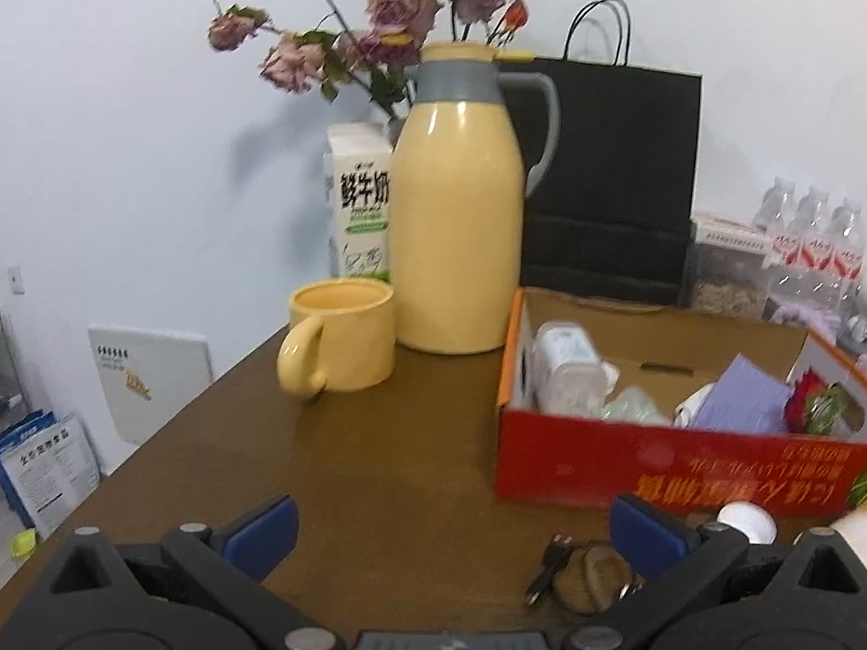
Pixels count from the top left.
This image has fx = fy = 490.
Width across the yellow jug at pixel column 456, row 180, please. -> ~13.5 centimetres
distance camera the yellow mug at pixel column 339, row 343 -> ~40.6 centimetres
